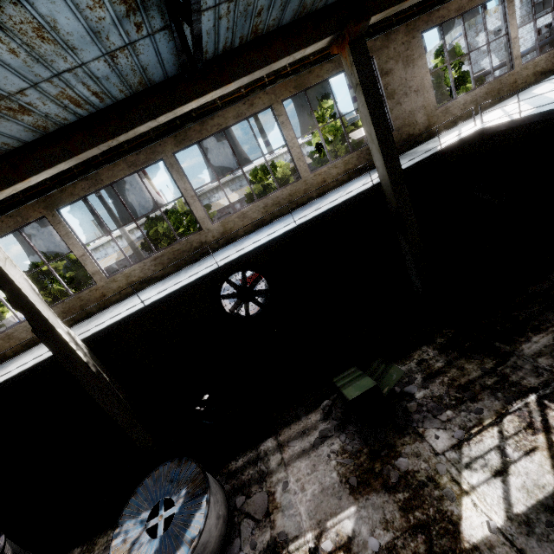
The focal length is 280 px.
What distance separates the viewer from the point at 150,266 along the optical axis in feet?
32.4

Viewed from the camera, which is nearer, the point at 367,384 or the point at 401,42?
the point at 367,384

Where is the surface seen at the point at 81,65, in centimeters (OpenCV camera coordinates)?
(-441, -478, 626)

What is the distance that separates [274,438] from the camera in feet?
23.0

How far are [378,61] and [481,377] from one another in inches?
418

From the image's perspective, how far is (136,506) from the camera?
18.6ft

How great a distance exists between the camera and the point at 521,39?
116ft

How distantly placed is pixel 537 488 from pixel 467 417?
1363 mm

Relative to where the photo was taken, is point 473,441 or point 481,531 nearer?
point 481,531

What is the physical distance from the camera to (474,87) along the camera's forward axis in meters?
11.0

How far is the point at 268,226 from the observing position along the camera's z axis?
1009cm

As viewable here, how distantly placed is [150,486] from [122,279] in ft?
21.2

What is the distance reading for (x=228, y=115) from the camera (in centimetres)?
922

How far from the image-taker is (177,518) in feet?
17.0

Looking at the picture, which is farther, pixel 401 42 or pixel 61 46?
pixel 401 42

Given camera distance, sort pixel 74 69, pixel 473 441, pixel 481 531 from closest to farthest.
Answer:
pixel 481 531 → pixel 473 441 → pixel 74 69

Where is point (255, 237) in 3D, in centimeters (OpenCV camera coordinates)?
(-71, -132, 930)

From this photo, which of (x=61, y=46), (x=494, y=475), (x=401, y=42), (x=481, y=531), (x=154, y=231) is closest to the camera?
(x=481, y=531)

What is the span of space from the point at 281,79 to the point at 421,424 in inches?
418

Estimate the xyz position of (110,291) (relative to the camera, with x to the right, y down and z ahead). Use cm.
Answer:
(-588, 50, 978)

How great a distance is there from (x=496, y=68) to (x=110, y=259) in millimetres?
47713

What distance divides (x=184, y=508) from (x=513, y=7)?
18795mm

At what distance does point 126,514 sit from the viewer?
5602 mm
